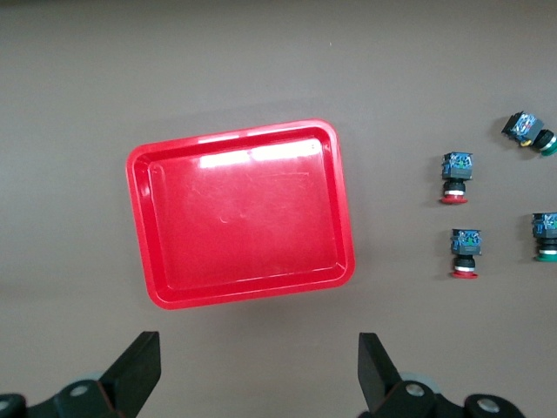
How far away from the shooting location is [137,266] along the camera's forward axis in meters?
0.559

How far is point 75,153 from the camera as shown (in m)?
0.548

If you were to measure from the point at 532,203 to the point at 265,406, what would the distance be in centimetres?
55.7

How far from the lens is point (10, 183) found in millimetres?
553

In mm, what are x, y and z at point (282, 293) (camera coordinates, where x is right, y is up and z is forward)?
(2, -128, 534)

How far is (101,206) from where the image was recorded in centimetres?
55.3

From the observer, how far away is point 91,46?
1.760 ft

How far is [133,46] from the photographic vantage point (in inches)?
21.07

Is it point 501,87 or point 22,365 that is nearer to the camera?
point 501,87

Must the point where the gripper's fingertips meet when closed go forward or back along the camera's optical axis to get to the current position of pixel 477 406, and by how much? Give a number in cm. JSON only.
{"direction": "back", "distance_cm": 6.9}

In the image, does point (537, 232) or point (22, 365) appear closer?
point (537, 232)

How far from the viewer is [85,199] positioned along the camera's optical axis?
553mm

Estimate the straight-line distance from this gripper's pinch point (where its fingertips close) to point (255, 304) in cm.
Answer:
40.8

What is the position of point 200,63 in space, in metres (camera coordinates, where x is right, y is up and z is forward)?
(-0.129, 0.239, 0.535)

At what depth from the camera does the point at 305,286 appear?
1.742 ft

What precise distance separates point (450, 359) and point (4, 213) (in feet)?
2.573

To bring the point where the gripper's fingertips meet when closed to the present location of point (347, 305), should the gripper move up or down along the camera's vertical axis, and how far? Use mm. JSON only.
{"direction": "down", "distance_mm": 91}

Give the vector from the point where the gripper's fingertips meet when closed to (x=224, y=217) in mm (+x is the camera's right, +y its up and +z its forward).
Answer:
(-81, 55, 385)

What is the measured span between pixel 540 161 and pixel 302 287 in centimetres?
43.5

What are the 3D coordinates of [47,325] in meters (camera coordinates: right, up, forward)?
(-0.398, -0.191, 0.569)

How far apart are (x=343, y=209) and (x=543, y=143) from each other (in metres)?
0.322

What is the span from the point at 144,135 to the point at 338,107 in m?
0.315

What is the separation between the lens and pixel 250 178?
0.544m

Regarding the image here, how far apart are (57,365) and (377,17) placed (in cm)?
78.3
